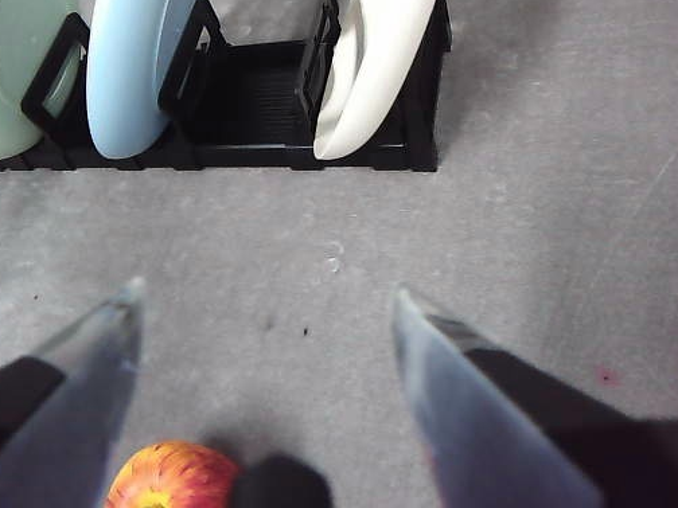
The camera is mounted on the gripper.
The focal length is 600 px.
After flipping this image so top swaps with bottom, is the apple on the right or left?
Left
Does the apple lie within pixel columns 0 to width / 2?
Yes
